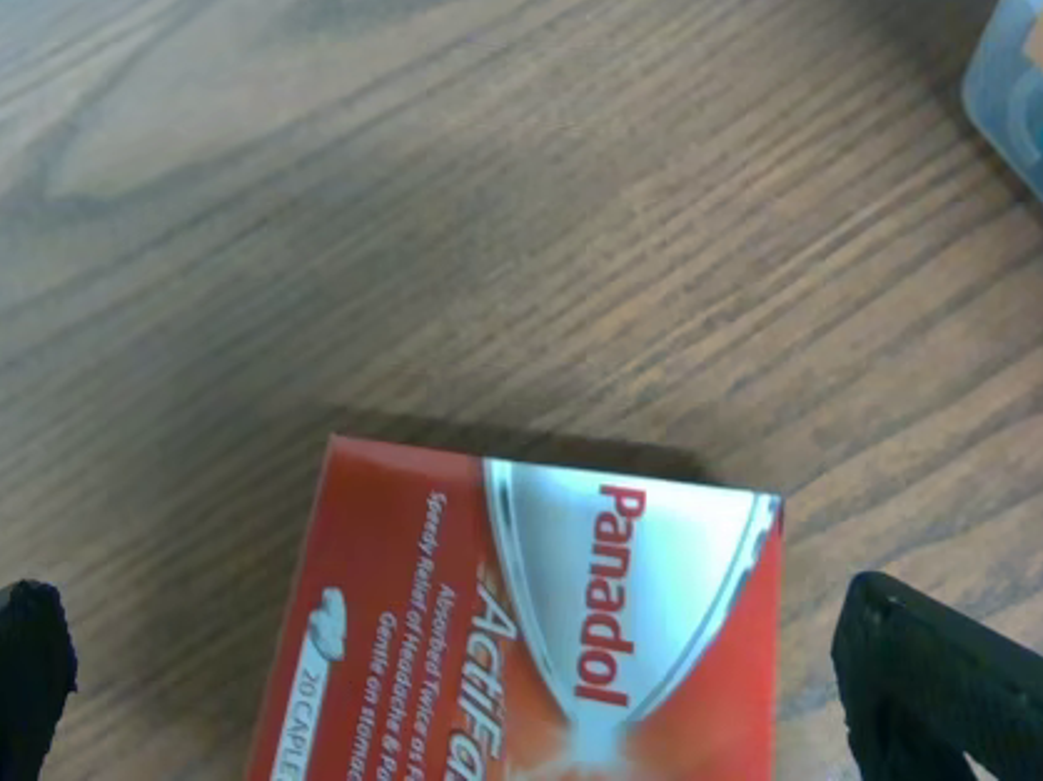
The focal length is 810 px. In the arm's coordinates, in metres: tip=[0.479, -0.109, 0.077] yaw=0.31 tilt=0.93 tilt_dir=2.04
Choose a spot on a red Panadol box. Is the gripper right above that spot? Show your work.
Red Panadol box: at (530, 630)
Where the gripper would land: (486, 657)
Offset right in the picture ≈ 0.008 m
Offset up in the picture ≈ 0.004 m
Picture right, in the arm's axes = (cos(yaw), sin(yaw)) = (cos(0.31), sin(0.31)) = (0.952, 0.305)
Picture up, in the arm's axes = (-sin(yaw), cos(yaw)) = (-0.305, 0.952)
Move = offset right × picture right + offset up × picture up = 0.008 × (0.952, 0.305) + 0.004 × (-0.305, 0.952) = (0.006, 0.006) m
New position = tip + move = (0.479, -0.109) + (0.006, 0.006) = (0.485, -0.103) m
Distance to move = √(0.006² + 0.006²) = 0.008 m
Lined up (within 0.02 m)? 0.008 < 0.02, so yes
